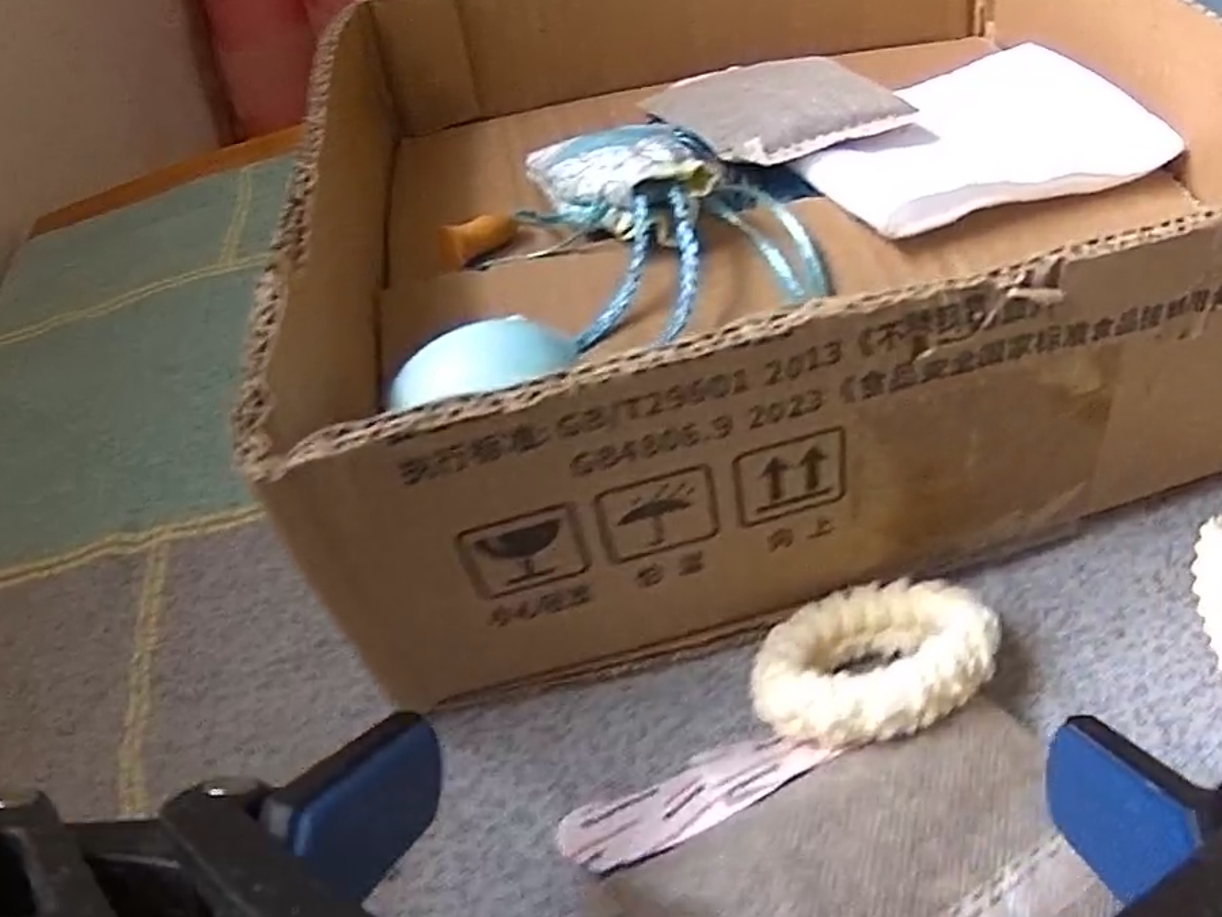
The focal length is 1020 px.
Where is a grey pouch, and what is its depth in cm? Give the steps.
Pixel: (789, 112)
Edges: (679, 126), (897, 94)
Apparent span = √((897 - 679)² + (126 - 94)²) = 220 px
True span ≈ 6.9 cm
Distance = focal length · true span / apparent span = 1020 · 6.9 / 220 = 32.0 cm
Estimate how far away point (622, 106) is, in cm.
35.1
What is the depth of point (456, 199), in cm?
31.1
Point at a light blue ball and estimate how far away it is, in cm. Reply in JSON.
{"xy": [477, 363], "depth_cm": 18.4}
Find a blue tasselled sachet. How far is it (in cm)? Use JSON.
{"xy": [626, 180], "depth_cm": 25.5}
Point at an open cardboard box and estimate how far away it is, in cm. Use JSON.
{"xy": [1033, 417], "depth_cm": 18.6}
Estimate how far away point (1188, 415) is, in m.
0.20
